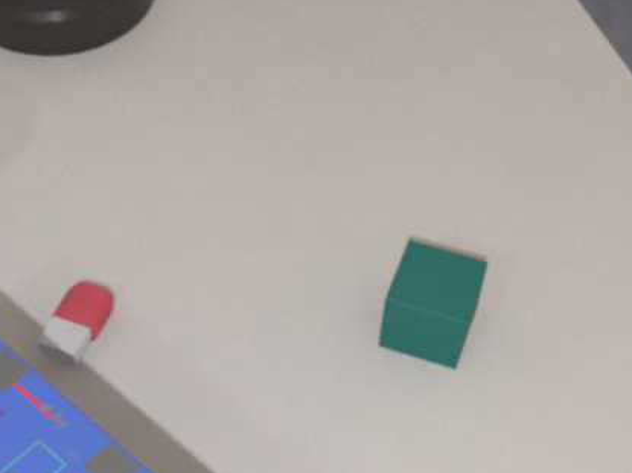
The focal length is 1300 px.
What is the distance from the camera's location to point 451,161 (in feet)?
2.461

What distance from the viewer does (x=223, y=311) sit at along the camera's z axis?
675mm

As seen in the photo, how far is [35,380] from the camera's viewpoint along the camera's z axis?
1.719 feet

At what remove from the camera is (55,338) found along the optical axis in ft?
2.102

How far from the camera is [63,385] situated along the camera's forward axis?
641mm

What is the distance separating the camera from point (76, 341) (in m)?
0.640

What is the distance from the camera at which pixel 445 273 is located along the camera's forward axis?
64.6 cm

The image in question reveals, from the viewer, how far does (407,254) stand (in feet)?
2.140
